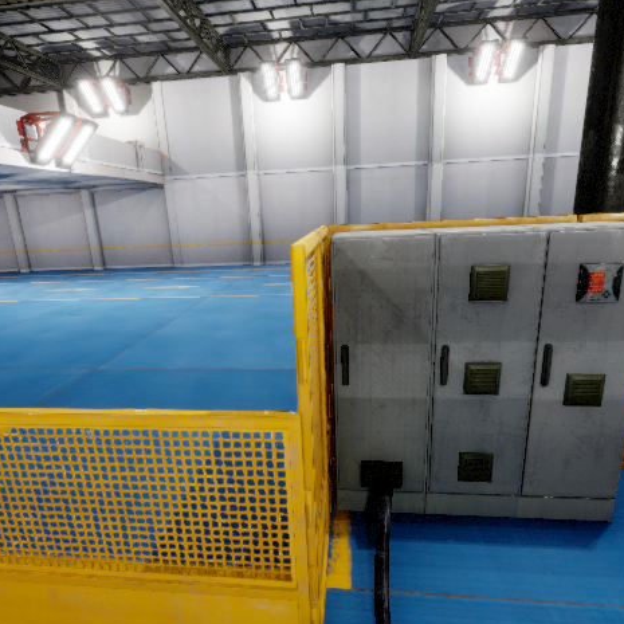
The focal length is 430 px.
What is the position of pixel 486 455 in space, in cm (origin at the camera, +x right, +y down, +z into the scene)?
(129, 107, 320)

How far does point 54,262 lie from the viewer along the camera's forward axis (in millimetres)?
21290

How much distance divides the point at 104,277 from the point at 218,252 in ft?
16.8

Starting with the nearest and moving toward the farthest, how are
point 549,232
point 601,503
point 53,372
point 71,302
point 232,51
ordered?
point 549,232
point 601,503
point 53,372
point 71,302
point 232,51

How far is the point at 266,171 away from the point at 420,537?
18170 mm

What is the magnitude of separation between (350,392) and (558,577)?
1789mm

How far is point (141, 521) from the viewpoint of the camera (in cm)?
339

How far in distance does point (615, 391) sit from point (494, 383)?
812mm

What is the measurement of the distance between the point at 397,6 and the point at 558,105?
752cm

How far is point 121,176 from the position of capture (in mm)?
15956

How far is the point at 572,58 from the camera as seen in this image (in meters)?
17.4

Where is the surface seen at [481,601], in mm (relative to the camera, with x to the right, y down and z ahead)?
(1044, 1804, 2628)

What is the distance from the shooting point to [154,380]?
6392mm

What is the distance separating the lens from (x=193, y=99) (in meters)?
18.9

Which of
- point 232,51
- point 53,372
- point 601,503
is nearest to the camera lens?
point 601,503

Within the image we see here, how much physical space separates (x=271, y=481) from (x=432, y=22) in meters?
19.3

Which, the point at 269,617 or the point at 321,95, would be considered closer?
the point at 269,617

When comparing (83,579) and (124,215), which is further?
(124,215)

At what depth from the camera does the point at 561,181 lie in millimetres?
18442

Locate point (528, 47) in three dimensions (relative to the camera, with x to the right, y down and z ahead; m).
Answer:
(8.30, -10.17, 17.41)

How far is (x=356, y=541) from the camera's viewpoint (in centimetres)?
313

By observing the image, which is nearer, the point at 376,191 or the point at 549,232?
the point at 549,232

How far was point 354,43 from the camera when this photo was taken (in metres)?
17.9
